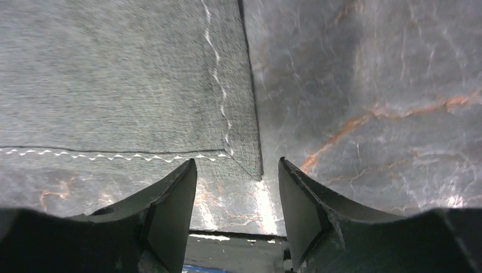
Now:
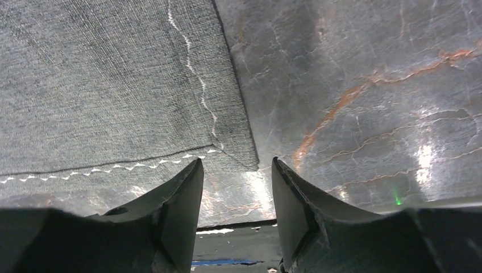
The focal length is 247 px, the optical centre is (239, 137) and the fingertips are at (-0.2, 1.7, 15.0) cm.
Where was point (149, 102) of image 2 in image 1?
[176, 102]
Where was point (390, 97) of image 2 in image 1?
[389, 131]
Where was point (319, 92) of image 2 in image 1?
[325, 117]
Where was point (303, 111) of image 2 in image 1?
[309, 132]
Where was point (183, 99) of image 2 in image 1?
[206, 104]
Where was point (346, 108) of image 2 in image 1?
[348, 135]
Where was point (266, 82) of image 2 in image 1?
[278, 100]
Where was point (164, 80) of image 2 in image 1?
[192, 85]
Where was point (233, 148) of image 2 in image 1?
[241, 156]
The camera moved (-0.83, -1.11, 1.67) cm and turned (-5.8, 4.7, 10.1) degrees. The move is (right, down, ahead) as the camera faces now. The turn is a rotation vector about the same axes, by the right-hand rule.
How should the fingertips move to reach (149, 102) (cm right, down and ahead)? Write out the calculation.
In image 1: (176, 102)
Lens distortion: small
Without the rotation = (176, 102) rotated by (5.8, -4.7, -10.1) degrees = (145, 89)
Disparity in y = 89 - 102 = -13 px
Pixels from centre = 89 - 137 = -48 px
Depth = (focal length * move down - pixels from centre * move ahead) / disparity = (247 * (-1.11) - (-48) * 1.67) / (-13) = (-274.17 - (-80.16)) / (-13) = -194.01 / (-13) = 14.9 cm
Right of the camera = (x - centre x) * depth / focal length = (149 - 239) * 14.9 / 247 = -5.4 cm
Down from the camera = (y - centre y) * depth / focal length = (102 - 137) * 14.9 / 247 = -2.1 cm
From the fingertips = (right, down, depth) - fingertips = (-5.4, -2.1, 14.9) - (-0.2, 1.7, 15.0) = (-5.2, -3.8, -0.1) cm
Between the fingers? no
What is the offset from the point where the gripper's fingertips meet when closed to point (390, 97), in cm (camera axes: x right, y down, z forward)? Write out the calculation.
In image 1: (389, 131)
Lens distortion: small
Without the rotation = (389, 131) rotated by (5.8, -4.7, -10.1) degrees = (359, 83)
Disparity in x = 359 - 390 = -31 px
Pixels from centre = 359 - 239 = 120 px
Depth = (focal length * move right - pixels from centre * move ahead) / disparity = (247 * (-0.83) - 120 * 1.67) / (-31) = (-205.01 - 200.4) / (-31) = -405.41 / (-31) = 13.1 cm
Right of the camera = (x - centre x) * depth / focal length = (390 - 239) * 13.1 / 247 = 8.0 cm
Down from the camera = (y - centre y) * depth / focal length = (97 - 137) * 13.1 / 247 = -2.1 cm
From the fingertips = (right, down, depth) - fingertips = (8.0, -2.1, 13.1) - (-0.2, 1.7, 15.0) = (8.2, -3.8, -1.9) cm
Between the fingers? no
